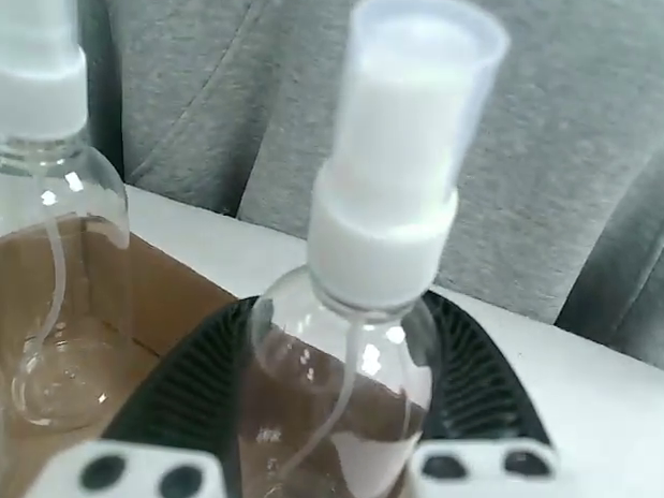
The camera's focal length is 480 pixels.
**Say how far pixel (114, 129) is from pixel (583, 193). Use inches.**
I'd say 11.8 in.

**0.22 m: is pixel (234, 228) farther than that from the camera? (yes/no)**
yes

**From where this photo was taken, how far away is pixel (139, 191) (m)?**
Roughly 0.301 m from the viewpoint.

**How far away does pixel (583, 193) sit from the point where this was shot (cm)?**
It's about 21.7 cm away.

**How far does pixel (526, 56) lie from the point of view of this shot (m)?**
0.199 m.

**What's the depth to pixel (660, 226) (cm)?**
24.1 cm.

